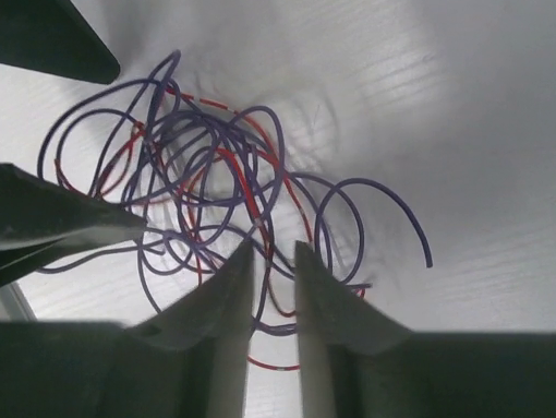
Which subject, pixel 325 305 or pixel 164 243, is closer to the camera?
pixel 325 305

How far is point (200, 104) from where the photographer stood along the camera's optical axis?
0.173 meters

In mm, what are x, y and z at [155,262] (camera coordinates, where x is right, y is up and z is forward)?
(-60, -26, 207)

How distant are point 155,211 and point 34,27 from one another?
8.6 cm

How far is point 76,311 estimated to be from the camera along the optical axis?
238mm

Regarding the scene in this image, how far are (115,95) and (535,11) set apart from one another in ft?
0.526

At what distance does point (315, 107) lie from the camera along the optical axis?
157 mm

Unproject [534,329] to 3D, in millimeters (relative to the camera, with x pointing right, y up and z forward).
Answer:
(93, -44, 154)

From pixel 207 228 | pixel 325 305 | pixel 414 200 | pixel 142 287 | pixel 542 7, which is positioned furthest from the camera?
pixel 142 287

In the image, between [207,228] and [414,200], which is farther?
[207,228]

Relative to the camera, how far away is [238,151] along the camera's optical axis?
6.81 inches

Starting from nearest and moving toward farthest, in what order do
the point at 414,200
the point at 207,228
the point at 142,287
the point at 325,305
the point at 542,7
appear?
the point at 325,305
the point at 542,7
the point at 414,200
the point at 207,228
the point at 142,287

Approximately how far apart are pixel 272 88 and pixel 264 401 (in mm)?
148

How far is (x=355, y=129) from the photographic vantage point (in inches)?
6.09

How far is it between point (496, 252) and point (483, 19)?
7.8 cm

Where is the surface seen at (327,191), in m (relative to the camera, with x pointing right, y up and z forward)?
(0.019, 0.007, 0.165)

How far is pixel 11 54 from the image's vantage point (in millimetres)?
151

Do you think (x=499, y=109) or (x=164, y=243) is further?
(x=164, y=243)

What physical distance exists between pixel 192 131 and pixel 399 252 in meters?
0.097

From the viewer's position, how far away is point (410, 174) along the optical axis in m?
0.153

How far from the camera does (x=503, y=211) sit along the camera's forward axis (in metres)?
0.146

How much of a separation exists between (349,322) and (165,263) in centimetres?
14.0

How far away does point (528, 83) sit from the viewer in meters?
0.133
